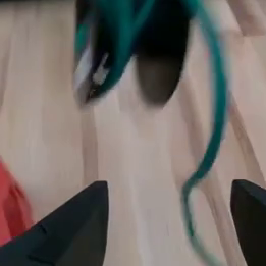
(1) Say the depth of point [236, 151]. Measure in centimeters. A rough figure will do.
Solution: 34 centimeters
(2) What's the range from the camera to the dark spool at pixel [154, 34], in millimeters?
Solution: 126 millimeters
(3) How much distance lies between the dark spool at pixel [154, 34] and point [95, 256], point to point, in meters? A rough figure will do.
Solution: 0.08 meters
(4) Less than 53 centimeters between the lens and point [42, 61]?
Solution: yes
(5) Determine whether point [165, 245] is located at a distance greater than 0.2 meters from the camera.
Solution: yes
